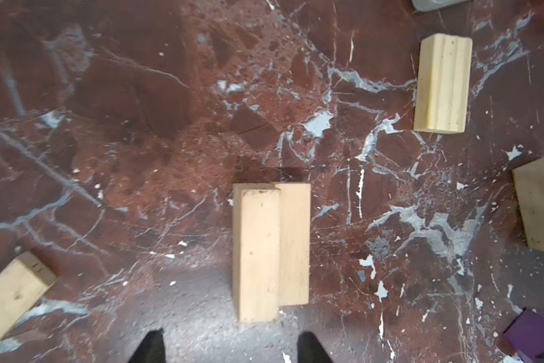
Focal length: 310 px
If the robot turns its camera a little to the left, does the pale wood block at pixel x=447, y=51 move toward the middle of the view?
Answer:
no
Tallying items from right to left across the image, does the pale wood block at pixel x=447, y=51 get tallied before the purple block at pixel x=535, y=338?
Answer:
no
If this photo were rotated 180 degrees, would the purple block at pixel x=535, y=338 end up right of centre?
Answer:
no
